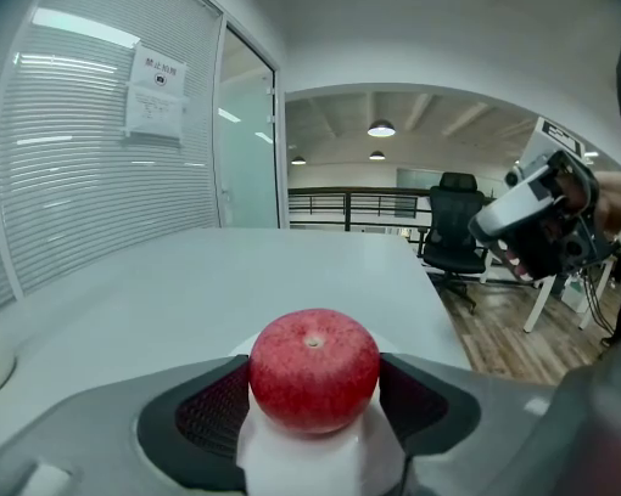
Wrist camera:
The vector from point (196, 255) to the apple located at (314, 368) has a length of 48.0 centimeters.
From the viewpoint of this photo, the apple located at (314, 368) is 6.6 centimeters away.
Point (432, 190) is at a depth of 150.0 centimeters.
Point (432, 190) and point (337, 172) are 349.6 centimeters apart.
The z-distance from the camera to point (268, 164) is 181.0 centimeters.
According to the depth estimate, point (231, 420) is 5.7 centimeters from the camera.
